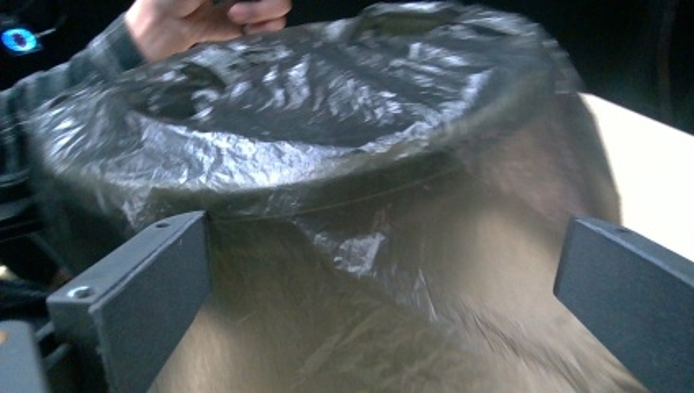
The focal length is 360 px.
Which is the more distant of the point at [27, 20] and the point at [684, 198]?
the point at [27, 20]
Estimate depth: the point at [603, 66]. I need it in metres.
about 1.36 m
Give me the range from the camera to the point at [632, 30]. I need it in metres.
about 1.26 m
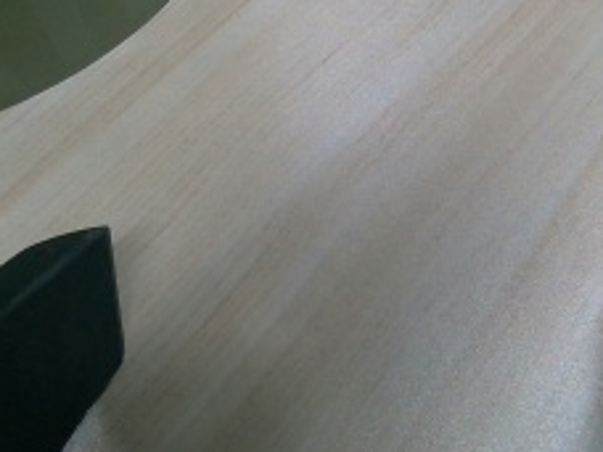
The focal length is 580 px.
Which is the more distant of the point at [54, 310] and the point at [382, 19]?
the point at [382, 19]
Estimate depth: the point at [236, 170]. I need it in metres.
about 0.12 m
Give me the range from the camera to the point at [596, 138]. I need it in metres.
about 0.11 m
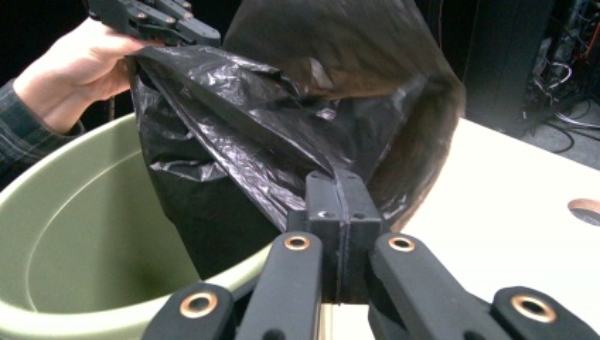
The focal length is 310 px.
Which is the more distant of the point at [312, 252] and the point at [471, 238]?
the point at [471, 238]
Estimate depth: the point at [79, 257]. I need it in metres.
about 0.22 m
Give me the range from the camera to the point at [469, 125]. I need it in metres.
about 0.54 m
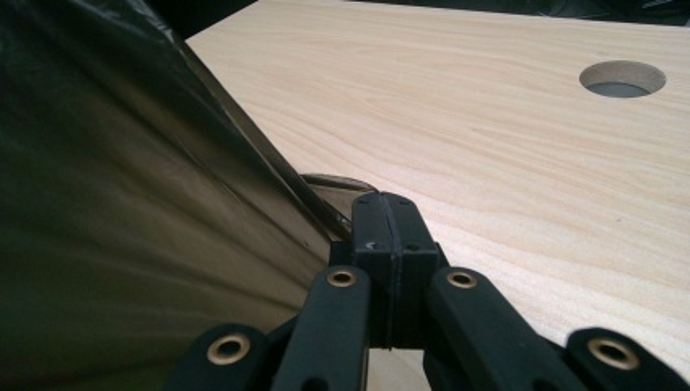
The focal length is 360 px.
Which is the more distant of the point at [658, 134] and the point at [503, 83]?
the point at [503, 83]
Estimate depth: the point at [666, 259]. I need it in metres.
about 0.16 m
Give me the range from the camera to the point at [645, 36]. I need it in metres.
about 0.28 m
